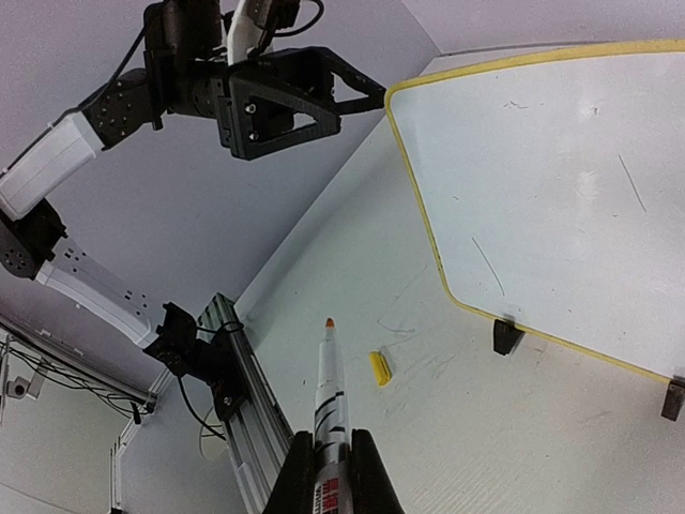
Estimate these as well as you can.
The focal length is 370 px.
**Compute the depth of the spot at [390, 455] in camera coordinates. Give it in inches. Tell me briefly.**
The spot at [390, 455] sits 3.2 in from the camera.

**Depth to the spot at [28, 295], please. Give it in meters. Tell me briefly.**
The spot at [28, 295] is at a depth of 0.568 m.

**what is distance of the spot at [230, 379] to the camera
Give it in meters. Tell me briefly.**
In this image, the depth of the spot at [230, 379] is roughly 0.549 m.

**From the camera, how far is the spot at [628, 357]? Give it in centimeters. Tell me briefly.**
The distance between the lens and the spot at [628, 357] is 19.3 cm.

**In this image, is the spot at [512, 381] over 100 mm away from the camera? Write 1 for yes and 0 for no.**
1

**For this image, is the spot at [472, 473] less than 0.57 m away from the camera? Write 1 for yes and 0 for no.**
1

